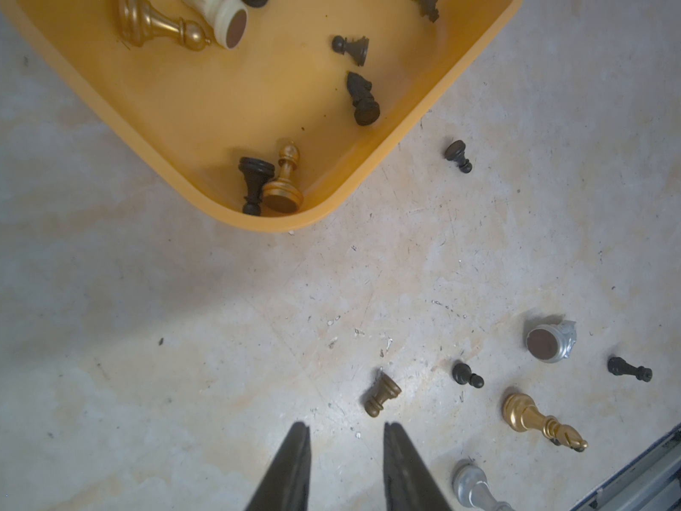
The lateral shift required before the jaws line up with the small black pawn @ [619, 368] is 27.1 cm right.
Along where the gripper points, the separation between its tips and the small black pawn @ [619, 368] is 13.9 cm.
